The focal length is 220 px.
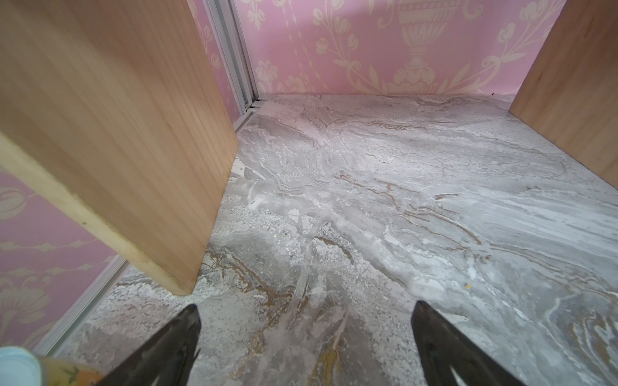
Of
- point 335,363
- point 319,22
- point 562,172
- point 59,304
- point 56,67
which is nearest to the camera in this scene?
point 56,67

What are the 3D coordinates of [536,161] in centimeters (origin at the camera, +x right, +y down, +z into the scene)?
(23.9, -2.7, 22.5)

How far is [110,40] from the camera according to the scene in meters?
0.117

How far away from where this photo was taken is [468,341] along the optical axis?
0.230 feet

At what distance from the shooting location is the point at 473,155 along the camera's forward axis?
0.792ft

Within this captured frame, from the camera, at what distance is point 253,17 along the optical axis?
0.367 m

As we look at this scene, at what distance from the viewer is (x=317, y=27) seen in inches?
13.80

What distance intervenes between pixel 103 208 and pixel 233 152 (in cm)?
18.6

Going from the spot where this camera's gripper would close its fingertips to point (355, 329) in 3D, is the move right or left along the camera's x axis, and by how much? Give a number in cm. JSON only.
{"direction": "right", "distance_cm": 3.2}

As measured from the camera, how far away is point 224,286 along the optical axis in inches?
6.81

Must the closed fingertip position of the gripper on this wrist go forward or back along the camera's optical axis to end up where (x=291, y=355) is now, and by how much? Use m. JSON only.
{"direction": "forward", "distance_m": 0.042}

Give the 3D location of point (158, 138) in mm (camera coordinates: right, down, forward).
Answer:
(-102, -33, 150)

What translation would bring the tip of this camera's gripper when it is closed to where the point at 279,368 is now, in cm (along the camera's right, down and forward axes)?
(-1.7, 5.3, 3.8)

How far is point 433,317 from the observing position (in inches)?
3.20

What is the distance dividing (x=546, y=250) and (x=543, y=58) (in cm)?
21.0

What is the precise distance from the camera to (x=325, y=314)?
0.495ft

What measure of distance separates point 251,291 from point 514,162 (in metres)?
0.285

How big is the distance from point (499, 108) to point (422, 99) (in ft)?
0.322

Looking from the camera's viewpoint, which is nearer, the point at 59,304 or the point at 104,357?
the point at 104,357

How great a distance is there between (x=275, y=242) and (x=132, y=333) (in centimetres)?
11.7

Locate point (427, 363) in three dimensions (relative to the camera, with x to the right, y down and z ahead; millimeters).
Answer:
(47, 64, 84)

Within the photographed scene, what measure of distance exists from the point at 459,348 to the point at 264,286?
5.18 inches

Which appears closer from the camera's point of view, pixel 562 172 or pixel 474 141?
pixel 562 172

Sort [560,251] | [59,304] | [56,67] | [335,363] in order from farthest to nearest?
[59,304] → [560,251] → [335,363] → [56,67]

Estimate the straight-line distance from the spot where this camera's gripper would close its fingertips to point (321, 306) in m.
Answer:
0.067

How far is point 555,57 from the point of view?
228 millimetres

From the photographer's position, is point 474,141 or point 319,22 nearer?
point 474,141
